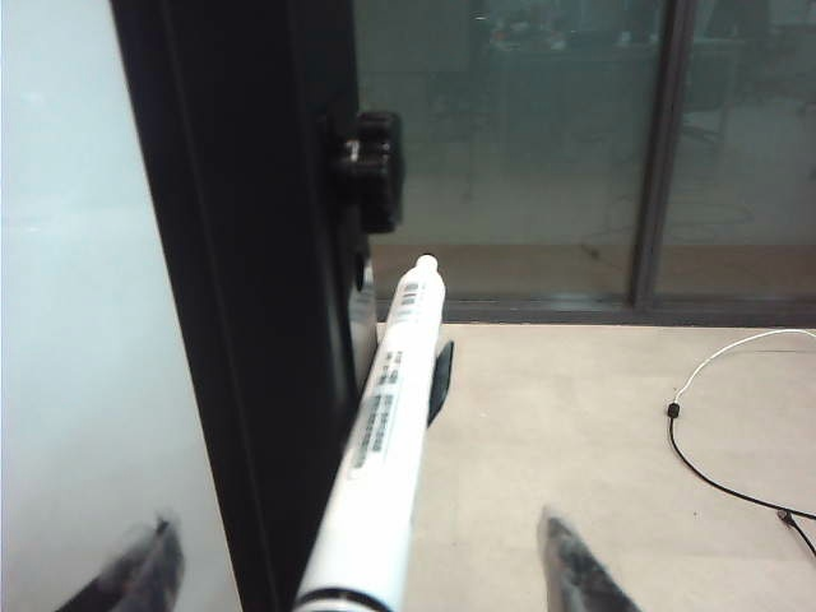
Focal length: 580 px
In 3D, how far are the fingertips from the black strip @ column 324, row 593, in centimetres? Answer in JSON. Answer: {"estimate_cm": 1.6}
